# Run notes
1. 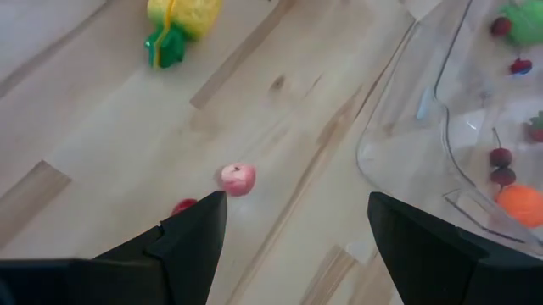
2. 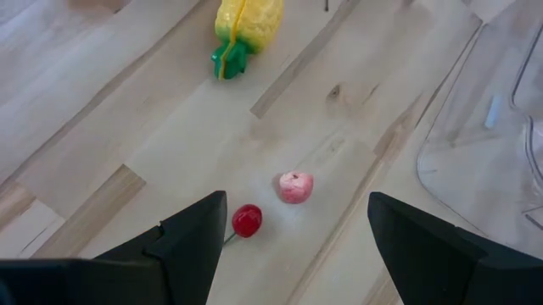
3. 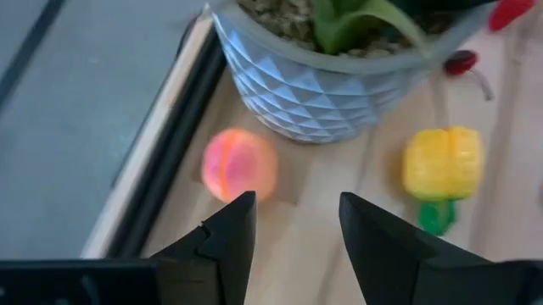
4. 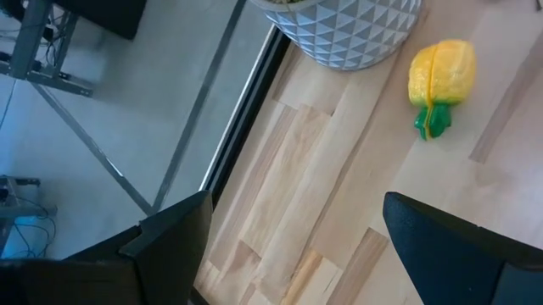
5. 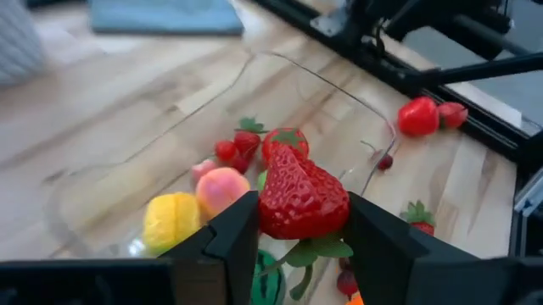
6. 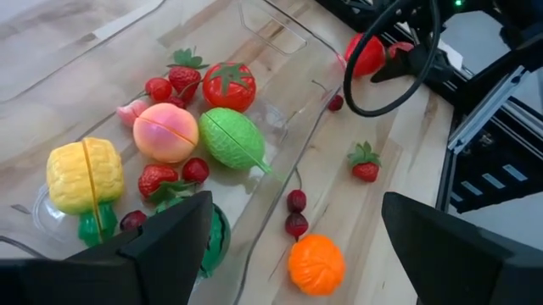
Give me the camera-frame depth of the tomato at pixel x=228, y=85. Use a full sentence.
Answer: The depth at the tomato at pixel x=228, y=85 is 26.4 cm.
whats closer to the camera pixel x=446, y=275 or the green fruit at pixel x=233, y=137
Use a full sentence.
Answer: Measured from the camera, the closer of pixel x=446, y=275 and the green fruit at pixel x=233, y=137 is pixel x=446, y=275.
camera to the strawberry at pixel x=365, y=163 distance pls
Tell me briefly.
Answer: The depth of the strawberry at pixel x=365, y=163 is 31.9 cm.
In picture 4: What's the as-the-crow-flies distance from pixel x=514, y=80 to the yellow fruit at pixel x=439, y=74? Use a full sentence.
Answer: The real-world distance between pixel x=514, y=80 and the yellow fruit at pixel x=439, y=74 is approximately 6.7 cm.
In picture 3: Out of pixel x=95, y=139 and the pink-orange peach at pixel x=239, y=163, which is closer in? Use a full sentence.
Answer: Weighing pixel x=95, y=139 against the pink-orange peach at pixel x=239, y=163 for camera distance, the nearer is the pink-orange peach at pixel x=239, y=163.
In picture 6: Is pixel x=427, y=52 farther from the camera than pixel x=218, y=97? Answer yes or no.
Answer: yes
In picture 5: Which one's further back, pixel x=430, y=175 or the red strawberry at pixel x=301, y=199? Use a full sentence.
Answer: Depth comparison of pixel x=430, y=175 and the red strawberry at pixel x=301, y=199: the farther is pixel x=430, y=175.
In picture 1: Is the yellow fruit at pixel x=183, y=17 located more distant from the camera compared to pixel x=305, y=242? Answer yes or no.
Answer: no
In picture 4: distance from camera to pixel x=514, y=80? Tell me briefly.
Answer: The camera's distance to pixel x=514, y=80 comes out to 22.3 cm.
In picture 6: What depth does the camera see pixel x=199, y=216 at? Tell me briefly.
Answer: Looking through the camera, pixel x=199, y=216 is about 9.0 cm away.
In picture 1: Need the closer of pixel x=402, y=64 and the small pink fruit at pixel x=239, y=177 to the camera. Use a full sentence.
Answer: Comparing pixel x=402, y=64 with the small pink fruit at pixel x=239, y=177, the nearer to the camera is the small pink fruit at pixel x=239, y=177.
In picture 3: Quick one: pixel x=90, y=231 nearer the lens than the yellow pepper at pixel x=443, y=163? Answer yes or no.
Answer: no
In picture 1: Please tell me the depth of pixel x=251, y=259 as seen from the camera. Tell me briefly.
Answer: The depth at pixel x=251, y=259 is 22.4 cm.
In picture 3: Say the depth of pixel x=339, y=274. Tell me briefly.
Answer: The camera sees pixel x=339, y=274 at a depth of 20.4 cm.
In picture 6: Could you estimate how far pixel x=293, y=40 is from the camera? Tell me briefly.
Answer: From the lens, pixel x=293, y=40 is about 40.8 cm away.
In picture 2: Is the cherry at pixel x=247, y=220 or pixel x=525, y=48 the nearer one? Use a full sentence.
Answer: Between the cherry at pixel x=247, y=220 and pixel x=525, y=48, the lens is nearest to the cherry at pixel x=247, y=220.
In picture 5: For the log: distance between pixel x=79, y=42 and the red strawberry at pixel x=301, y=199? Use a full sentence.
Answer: The real-world distance between pixel x=79, y=42 and the red strawberry at pixel x=301, y=199 is approximately 45.1 cm.
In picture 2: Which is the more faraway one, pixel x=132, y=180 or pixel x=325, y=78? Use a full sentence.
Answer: Ranking pixel x=132, y=180 and pixel x=325, y=78 by depth, the farther comes out as pixel x=325, y=78.
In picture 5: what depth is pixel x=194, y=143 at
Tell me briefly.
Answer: The depth of pixel x=194, y=143 is 33.5 cm.
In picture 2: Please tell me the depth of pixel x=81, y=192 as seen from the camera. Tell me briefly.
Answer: Along the camera's viewing axis, pixel x=81, y=192 is 19.6 cm out.
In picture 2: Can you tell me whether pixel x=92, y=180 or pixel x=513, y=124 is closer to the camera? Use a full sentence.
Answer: Comparing pixel x=92, y=180 with pixel x=513, y=124, the nearer to the camera is pixel x=92, y=180.
